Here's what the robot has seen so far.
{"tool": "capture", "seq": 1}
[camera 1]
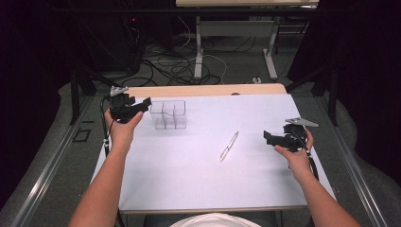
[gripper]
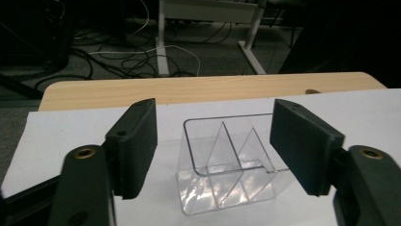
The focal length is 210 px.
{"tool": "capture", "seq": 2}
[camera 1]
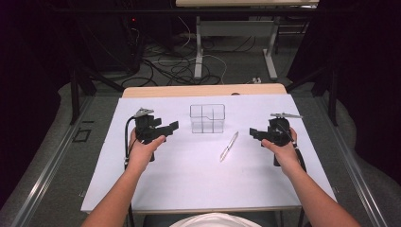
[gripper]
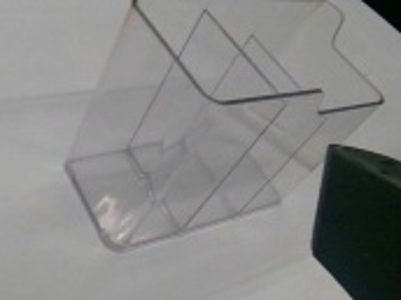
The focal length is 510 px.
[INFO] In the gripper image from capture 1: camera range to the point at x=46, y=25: 40.7 inches.
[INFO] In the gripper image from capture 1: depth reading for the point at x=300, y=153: 3.6 inches.
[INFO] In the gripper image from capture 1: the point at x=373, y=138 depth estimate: 15.1 inches.
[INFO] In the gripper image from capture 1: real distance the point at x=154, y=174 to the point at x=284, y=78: 15.6 inches.
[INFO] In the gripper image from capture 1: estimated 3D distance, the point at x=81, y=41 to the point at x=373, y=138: 69.3 inches.
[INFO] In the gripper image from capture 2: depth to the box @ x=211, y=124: 7.2 inches.
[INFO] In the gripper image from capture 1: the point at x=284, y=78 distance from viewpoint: 20.2 inches.
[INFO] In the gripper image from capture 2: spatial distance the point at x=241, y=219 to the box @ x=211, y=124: 4.8 inches.
